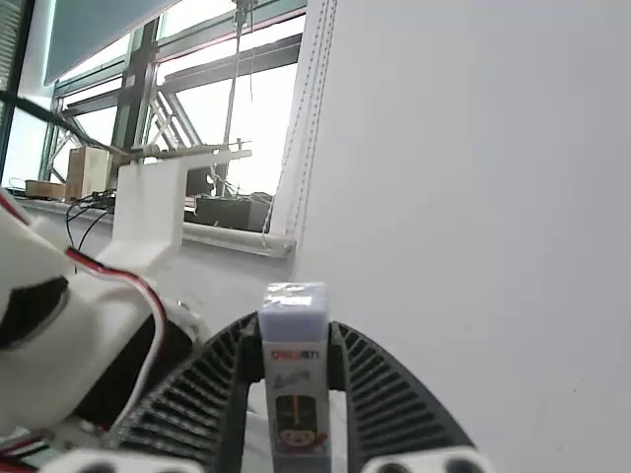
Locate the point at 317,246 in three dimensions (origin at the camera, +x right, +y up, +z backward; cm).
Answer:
(-0.8, -1.4, -64.8)

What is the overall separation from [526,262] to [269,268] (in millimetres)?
396

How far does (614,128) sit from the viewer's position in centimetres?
41.3

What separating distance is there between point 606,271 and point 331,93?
42.9 cm

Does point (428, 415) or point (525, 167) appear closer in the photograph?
point (428, 415)

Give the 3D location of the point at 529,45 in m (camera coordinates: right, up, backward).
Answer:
(0.218, 0.202, -0.470)

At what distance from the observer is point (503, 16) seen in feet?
1.614

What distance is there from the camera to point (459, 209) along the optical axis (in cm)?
50.3

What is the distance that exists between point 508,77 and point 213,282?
577 mm

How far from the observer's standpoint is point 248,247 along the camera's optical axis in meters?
0.733

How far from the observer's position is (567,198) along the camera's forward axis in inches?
17.00

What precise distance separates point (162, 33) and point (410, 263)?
135.2 cm

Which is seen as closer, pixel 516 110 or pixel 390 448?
pixel 390 448

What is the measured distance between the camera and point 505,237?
46.5 centimetres

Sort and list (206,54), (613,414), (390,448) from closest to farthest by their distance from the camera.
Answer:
(390,448) < (613,414) < (206,54)

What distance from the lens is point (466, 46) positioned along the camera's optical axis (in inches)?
20.41

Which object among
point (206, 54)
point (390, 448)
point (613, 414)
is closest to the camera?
point (390, 448)

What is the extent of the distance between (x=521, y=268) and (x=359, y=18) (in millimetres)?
417

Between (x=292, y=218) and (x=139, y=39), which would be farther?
(x=139, y=39)

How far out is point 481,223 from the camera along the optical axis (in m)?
0.485

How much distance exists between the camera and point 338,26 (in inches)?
25.98

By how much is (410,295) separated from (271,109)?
0.694m

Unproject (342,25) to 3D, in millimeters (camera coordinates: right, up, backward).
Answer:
(28, 312, -655)
